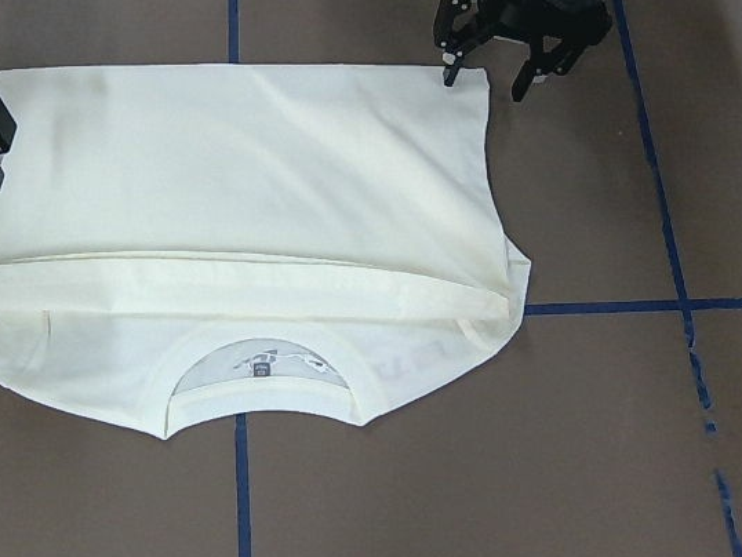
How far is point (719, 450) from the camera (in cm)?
80.8
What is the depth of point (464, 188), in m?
0.866
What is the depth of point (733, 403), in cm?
81.7
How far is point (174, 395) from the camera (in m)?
0.796
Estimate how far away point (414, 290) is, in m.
0.824
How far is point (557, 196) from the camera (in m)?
0.893
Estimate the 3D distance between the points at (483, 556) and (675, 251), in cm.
33.4
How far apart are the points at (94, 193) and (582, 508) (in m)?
0.498
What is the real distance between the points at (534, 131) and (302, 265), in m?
0.274
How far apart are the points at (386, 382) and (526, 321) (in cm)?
13.9
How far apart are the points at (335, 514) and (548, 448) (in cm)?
18.7
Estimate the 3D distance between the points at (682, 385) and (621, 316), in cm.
7.6
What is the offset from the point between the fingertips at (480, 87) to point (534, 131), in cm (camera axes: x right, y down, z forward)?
5.2, 4.3, 0.1
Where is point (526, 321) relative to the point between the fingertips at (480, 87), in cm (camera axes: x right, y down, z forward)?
2.5, 21.7, -8.4
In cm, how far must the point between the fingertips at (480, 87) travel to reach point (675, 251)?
23.7
